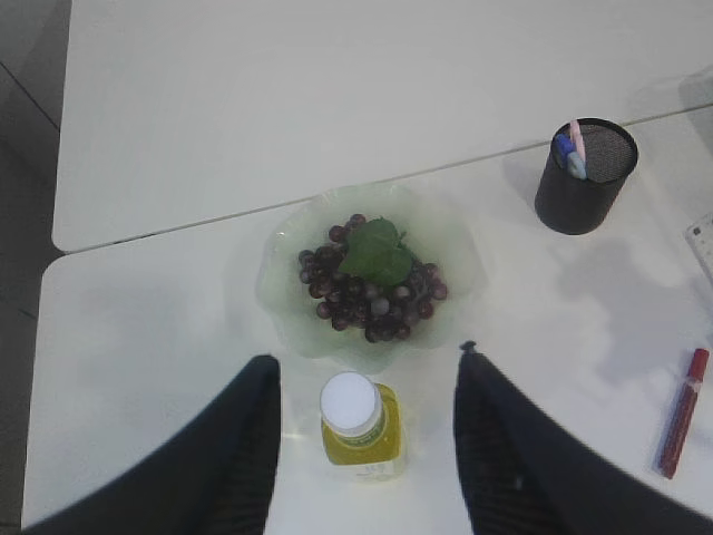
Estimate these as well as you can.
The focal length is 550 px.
Depth estimate for the bottle at (357, 424), please. Tell me briefly. Depth: 355 millimeters.
Distance from pixel (60, 439) to the bottle at (357, 424)? Tell me briefly. Best guess: 395 millimeters.
Tell me how far into the scene pixel (565, 147) sits, measured from the camera. Tell me briefly. Depth: 553 millimeters.
Camera-to-pixel (348, 37) range? Tell me briefly. Roughly 833 millimeters.
